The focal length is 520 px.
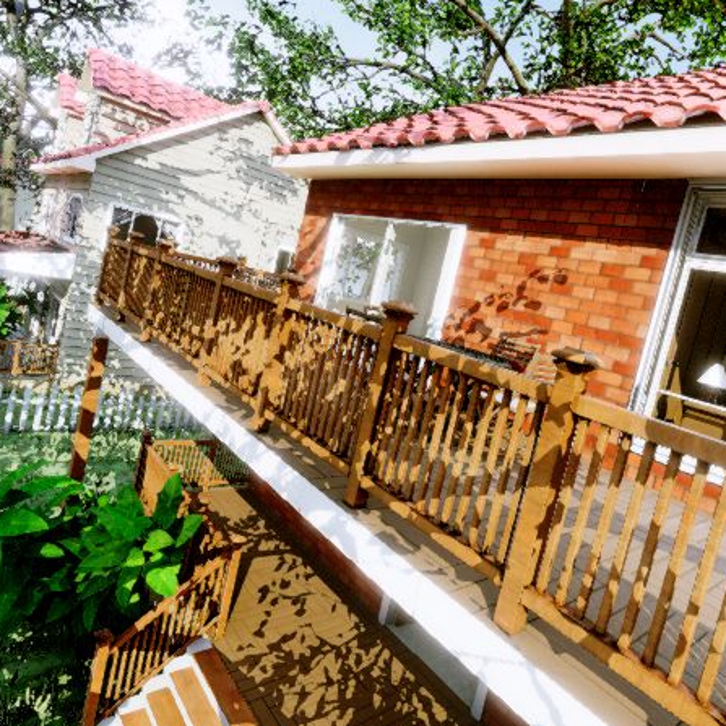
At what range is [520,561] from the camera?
1967 millimetres

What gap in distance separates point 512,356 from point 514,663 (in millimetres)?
3981

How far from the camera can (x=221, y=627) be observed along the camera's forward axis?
6.10m

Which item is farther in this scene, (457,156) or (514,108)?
(514,108)

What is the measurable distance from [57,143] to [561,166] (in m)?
20.7

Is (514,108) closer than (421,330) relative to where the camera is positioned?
Yes

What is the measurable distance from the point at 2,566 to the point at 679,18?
69.5 ft

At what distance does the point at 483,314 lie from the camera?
5908 mm

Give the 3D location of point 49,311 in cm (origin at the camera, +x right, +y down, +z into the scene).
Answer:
(-939, -167, 1697)

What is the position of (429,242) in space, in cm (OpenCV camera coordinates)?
(146, -259, 1086)

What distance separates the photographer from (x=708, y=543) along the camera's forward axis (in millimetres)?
1482

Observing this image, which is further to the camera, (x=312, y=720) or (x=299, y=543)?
(x=299, y=543)

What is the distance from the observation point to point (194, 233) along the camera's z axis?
1626 centimetres

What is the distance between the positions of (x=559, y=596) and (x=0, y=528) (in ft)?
17.3

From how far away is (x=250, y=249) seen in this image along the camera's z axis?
17401 mm

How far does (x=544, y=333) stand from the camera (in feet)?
17.2

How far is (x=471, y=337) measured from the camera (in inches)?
237

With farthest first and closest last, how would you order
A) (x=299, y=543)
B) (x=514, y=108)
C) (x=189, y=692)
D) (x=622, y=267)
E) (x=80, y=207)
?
(x=80, y=207), (x=299, y=543), (x=514, y=108), (x=189, y=692), (x=622, y=267)

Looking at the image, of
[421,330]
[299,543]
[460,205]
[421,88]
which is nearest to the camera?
[460,205]

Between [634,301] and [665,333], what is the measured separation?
16.0 inches

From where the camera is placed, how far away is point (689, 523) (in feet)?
5.01

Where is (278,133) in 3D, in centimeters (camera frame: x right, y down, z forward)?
(-262, -739, 1667)

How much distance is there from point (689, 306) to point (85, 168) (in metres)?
14.6
